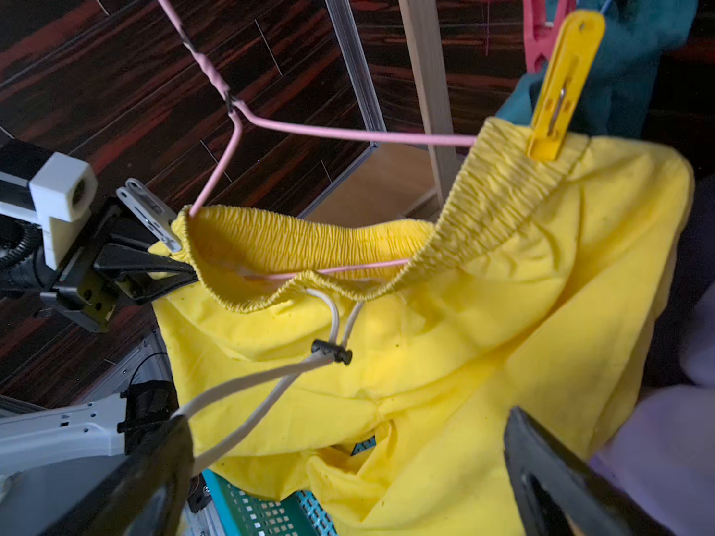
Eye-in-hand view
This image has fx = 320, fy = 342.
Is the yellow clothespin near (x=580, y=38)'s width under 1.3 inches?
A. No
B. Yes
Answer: B.
